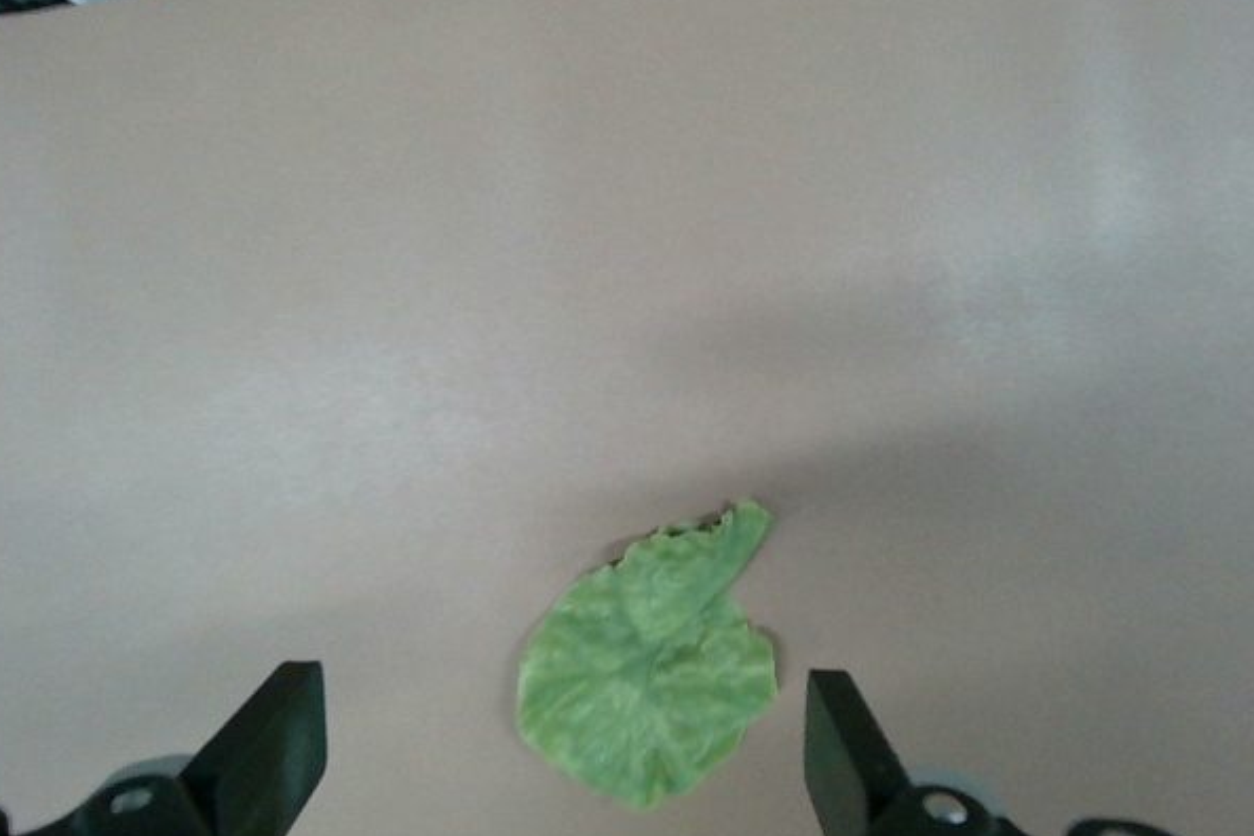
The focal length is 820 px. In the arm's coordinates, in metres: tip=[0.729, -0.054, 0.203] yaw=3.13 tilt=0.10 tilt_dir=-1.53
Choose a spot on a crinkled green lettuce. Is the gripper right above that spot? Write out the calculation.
Crinkled green lettuce: at (647, 674)
Where the gripper would land: (600, 543)
Error right in the picture ≈ 0.020 m
Error up in the picture ≈ -0.059 m
Picture right, in the arm's axes = (cos(yaw), sin(yaw)) = (cos(3.13), sin(3.13)) = (-1.000, 0.012)
Picture up, in the arm's axes = (-sin(yaw), cos(yaw)) = (-0.012, -1.000)
Move = error right × picture right + error up × picture up = 0.020 × (-1.000, 0.012) + (-0.059) × (-0.012, -1.000) = (-0.019, 0.059) m
Goal = tip + move = (0.729, -0.054) + (-0.019, 0.059) = (0.710, 0.005) m
Length of the move = √((-0.019)² + 0.059²) = 0.062 m
Lined up (within 0.02 m)? 0.062 ≥ 0.02, so no
